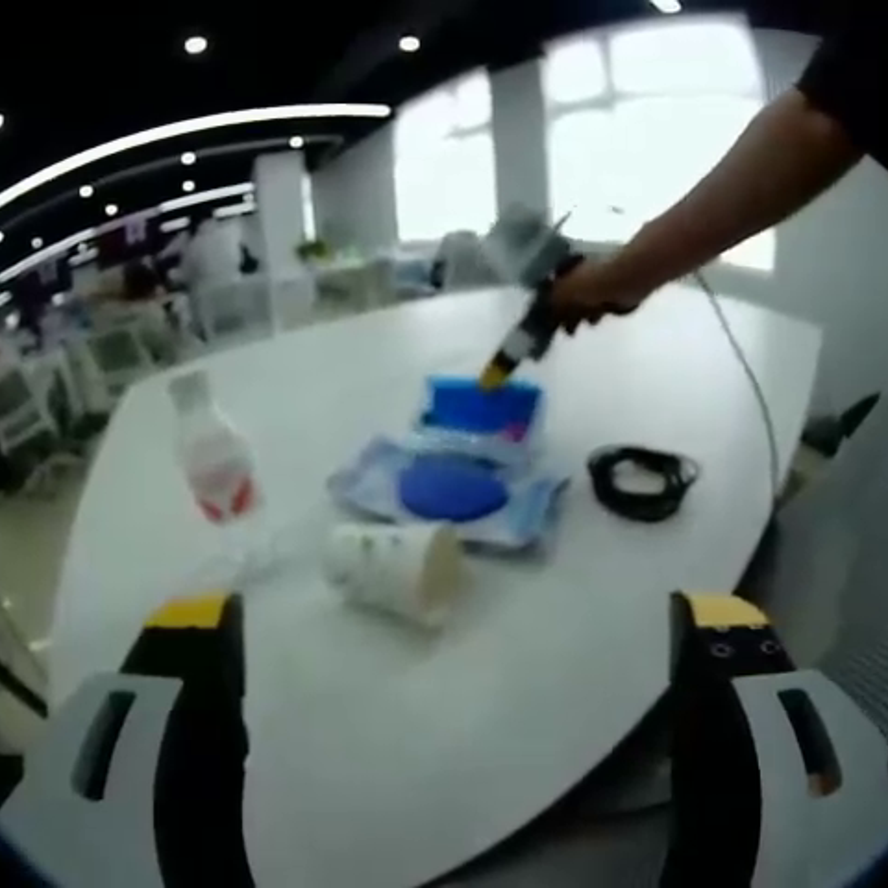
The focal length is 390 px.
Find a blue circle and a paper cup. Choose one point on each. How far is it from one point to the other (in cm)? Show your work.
Blue circle: at (450, 493), depth ≈ 36.4 cm
Paper cup: at (391, 563), depth ≈ 23.4 cm
Gap in the image plane ≈ 4.5 cm
Depth gap = 36.4 − 23.4 = 13.0 cm
Total distance = √(gap in the image plane² + depth gap²) = √(4.5² + 13.0²) = 13.8 cm
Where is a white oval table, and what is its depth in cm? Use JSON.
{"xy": [324, 722], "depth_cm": 18.3}
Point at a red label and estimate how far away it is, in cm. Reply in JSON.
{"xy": [239, 496], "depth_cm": 26.1}
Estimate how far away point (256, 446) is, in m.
0.488
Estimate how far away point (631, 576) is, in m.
0.272
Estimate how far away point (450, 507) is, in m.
0.345
